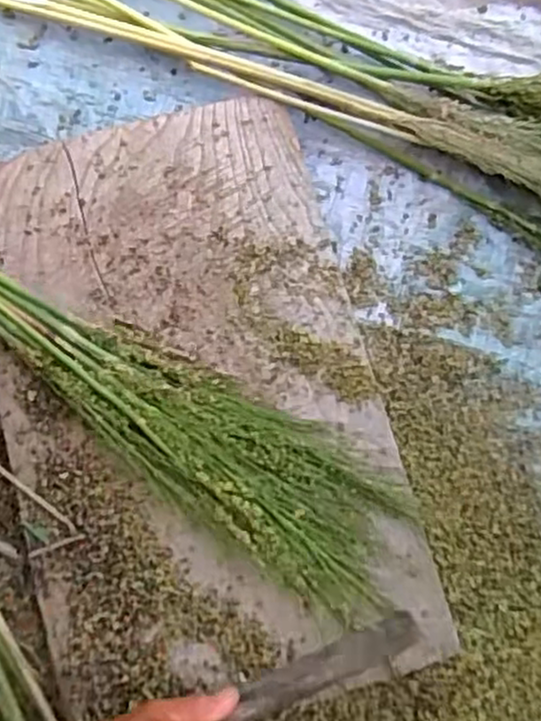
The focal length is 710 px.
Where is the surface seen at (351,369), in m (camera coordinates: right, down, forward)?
(0.066, 0.002, 0.596)

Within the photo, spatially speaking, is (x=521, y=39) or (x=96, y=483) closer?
(x=96, y=483)

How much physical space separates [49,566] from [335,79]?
19.09 inches

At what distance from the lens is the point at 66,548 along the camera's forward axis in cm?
58.1

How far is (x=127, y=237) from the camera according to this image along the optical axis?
59.6 centimetres

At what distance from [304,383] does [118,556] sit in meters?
0.198

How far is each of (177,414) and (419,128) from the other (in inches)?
12.70

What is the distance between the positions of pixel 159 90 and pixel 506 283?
0.375 m

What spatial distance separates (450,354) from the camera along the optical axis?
2.126 feet

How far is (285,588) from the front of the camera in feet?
1.945

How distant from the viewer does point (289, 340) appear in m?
0.596

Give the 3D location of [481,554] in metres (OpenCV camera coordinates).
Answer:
(0.174, 0.153, 0.630)

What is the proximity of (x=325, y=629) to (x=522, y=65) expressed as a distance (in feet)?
1.754

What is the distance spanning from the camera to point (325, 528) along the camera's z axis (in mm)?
582

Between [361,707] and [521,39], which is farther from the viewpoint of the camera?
[521,39]

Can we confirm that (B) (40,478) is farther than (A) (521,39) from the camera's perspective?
No

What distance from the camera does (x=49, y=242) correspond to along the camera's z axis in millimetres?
595

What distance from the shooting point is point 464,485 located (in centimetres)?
63.2

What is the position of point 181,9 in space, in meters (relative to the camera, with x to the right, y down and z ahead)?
(-0.087, -0.342, 0.634)

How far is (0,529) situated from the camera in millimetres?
626

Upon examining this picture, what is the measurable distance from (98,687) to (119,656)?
1.00 inches
